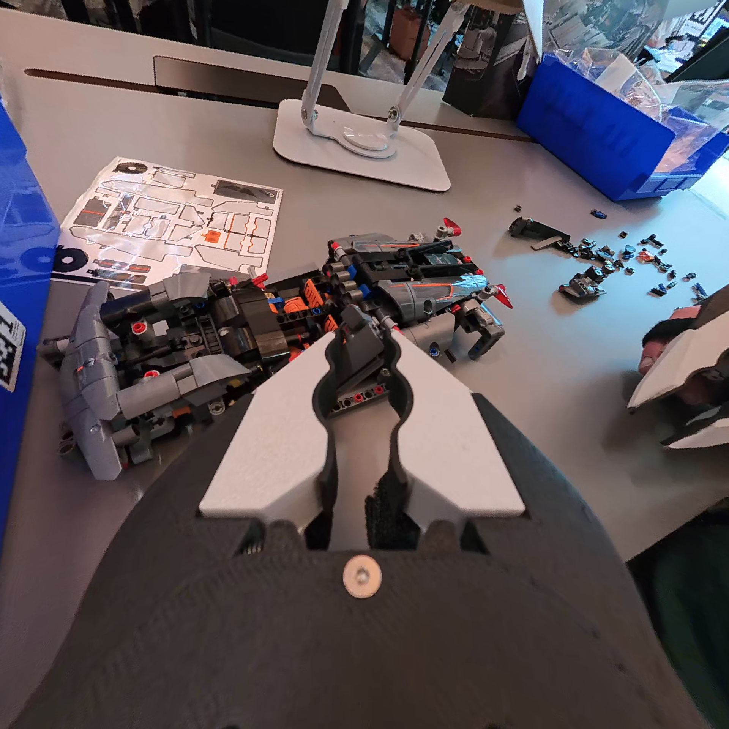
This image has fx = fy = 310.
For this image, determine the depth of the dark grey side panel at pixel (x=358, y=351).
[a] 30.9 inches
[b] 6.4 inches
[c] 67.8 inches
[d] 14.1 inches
b
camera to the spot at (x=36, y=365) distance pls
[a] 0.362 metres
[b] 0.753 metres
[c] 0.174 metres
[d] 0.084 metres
c
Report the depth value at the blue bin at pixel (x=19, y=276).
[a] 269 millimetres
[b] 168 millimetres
b
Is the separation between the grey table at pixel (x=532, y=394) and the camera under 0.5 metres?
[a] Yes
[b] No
a
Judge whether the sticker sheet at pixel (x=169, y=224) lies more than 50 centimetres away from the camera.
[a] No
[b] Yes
a
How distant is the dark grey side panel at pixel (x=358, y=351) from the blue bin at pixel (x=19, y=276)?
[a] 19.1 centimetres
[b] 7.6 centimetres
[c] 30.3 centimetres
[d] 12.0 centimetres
a
